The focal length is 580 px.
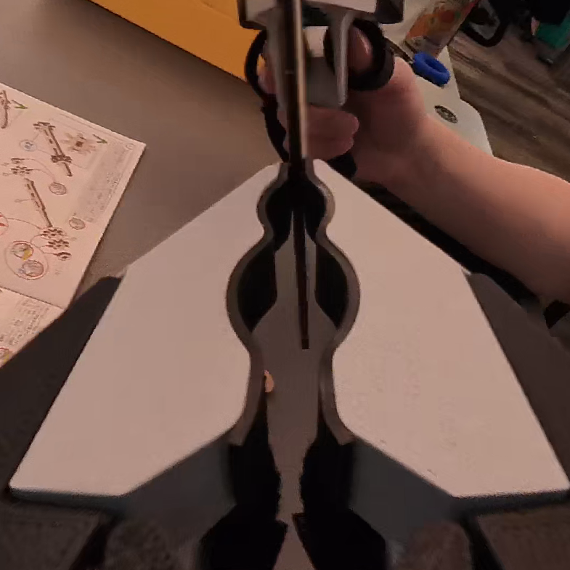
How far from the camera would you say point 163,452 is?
72 millimetres

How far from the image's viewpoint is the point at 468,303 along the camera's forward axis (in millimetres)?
90

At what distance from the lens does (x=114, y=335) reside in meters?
0.087

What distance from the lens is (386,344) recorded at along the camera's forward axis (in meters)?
0.084

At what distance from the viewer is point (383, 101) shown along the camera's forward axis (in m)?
0.346

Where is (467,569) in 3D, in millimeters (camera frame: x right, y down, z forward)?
(18, 27, 61)

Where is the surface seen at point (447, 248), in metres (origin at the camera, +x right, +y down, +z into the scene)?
(0.136, -0.035, 0.475)

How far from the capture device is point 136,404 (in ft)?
0.255

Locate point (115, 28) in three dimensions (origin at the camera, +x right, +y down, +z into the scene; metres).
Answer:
(-0.144, -0.225, 0.484)

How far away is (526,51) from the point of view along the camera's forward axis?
163.93 inches

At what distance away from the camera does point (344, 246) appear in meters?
0.102

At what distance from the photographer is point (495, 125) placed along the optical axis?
2.887 m
